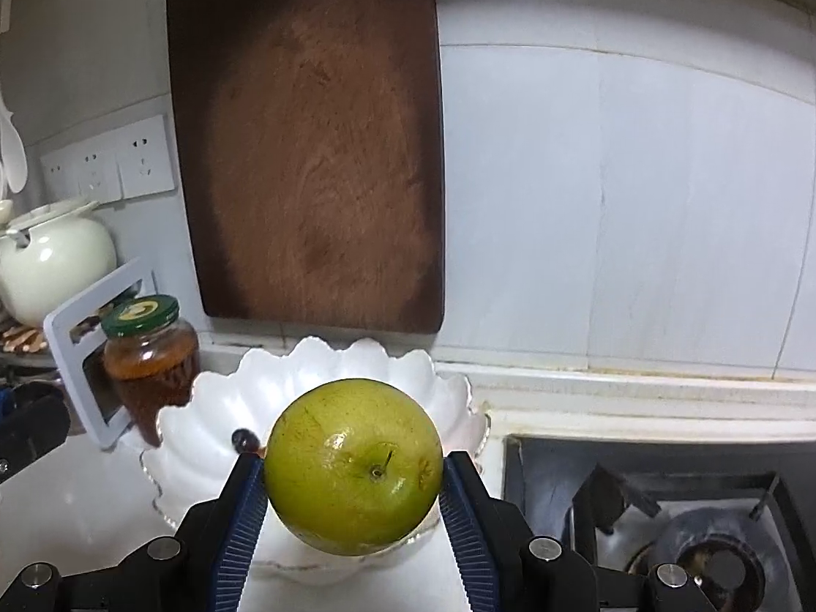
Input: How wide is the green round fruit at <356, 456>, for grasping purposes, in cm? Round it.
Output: 5 centimeters
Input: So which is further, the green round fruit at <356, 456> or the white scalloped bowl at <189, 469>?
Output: the white scalloped bowl
